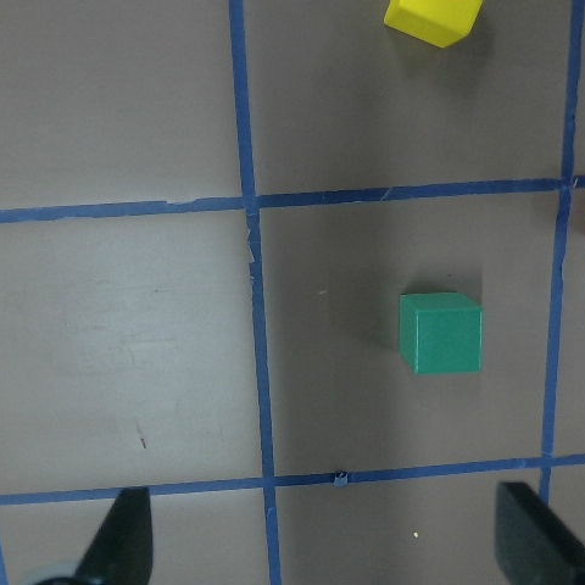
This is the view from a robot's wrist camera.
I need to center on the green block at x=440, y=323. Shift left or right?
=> Easy: right.
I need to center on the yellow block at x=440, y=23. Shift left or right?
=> Easy: right.
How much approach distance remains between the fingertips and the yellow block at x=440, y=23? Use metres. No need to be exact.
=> Roughly 0.22 metres.
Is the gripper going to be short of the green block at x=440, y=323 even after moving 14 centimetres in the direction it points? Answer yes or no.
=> yes
